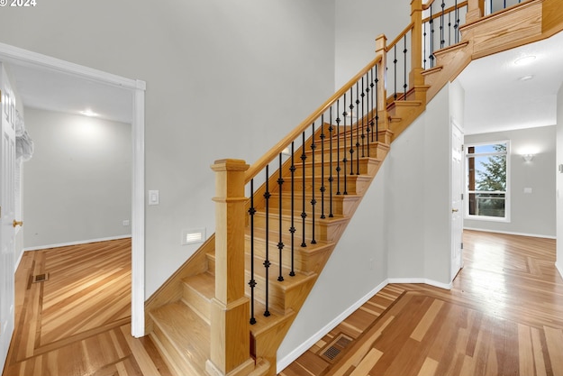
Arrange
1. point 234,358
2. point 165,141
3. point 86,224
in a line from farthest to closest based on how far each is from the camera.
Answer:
point 86,224, point 165,141, point 234,358

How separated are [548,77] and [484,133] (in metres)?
3.95

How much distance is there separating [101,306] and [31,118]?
421cm

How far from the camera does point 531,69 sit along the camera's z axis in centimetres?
277

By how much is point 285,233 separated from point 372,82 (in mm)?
2075

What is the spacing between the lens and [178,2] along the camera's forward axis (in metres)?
2.19

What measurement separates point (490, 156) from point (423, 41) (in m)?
4.63

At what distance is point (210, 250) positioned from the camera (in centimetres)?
241

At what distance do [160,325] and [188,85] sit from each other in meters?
2.07

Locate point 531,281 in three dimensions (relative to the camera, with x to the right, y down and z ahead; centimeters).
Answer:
(315, 118, 299)

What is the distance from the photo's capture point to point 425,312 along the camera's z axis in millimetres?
2293

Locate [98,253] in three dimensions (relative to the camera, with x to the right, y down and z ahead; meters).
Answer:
(-3.22, 1.16, 4.25)

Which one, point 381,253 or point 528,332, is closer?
point 528,332

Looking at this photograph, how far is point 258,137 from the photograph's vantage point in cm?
284

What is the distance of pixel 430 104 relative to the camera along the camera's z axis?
285 centimetres

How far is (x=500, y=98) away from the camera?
12.2ft

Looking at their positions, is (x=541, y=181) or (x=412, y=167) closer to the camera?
(x=412, y=167)

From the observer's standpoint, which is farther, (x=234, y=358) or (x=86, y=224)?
(x=86, y=224)

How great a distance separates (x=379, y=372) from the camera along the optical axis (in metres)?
1.57

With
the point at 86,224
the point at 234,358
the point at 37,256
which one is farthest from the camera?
the point at 86,224

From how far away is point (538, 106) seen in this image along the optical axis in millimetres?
4029

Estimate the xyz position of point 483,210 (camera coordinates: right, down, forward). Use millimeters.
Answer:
(5387, 601, 6335)

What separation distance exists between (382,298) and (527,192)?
5717 mm
